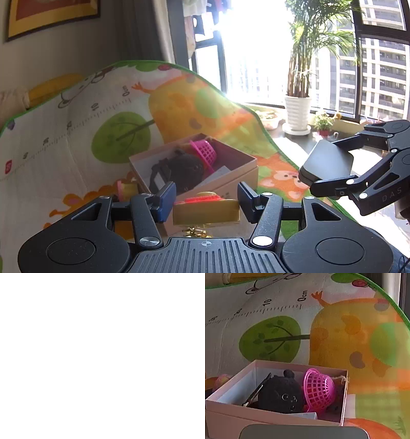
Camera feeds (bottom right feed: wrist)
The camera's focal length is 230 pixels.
the black plush at column 281, row 397 depth (from camera):
36.9cm
Euclidean the black plush at column 281, row 397–the pink basket at column 319, row 390:
6.3cm
viewer distance to pixel column 351, row 388:
50.0cm
depth order the pink basket at column 319, row 390 vs the open pinkish box at column 235, row 417 - farther:
The pink basket
pixel column 365, row 375 distance to camera:
50.5cm
